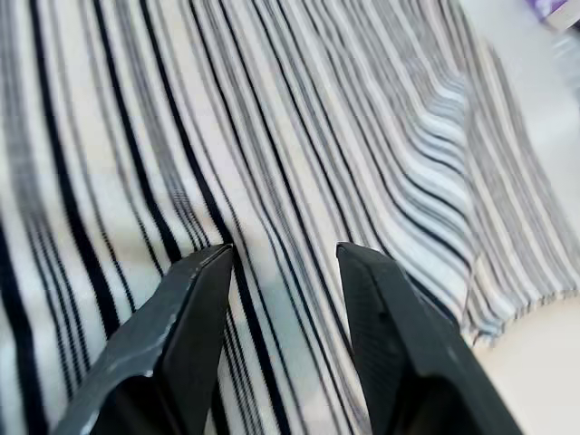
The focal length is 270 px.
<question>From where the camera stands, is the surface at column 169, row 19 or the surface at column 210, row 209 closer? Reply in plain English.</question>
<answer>Between the surface at column 169, row 19 and the surface at column 210, row 209, the one that comes first in depth is the surface at column 210, row 209.</answer>
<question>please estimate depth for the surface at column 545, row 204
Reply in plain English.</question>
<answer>Relative to the camera, the surface at column 545, row 204 sits at a depth of 243 millimetres.</answer>
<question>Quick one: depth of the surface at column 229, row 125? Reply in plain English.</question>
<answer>The z-distance from the camera to the surface at column 229, row 125 is 119 millimetres.</answer>
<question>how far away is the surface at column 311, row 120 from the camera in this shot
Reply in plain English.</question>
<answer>Judging by eye, the surface at column 311, row 120 is 148 millimetres from the camera.</answer>
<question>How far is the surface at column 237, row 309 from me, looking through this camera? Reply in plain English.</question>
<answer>Measured from the camera, the surface at column 237, row 309 is 100 millimetres away.</answer>
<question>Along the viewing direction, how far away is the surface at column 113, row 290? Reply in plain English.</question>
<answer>The depth of the surface at column 113, row 290 is 80 millimetres.</answer>
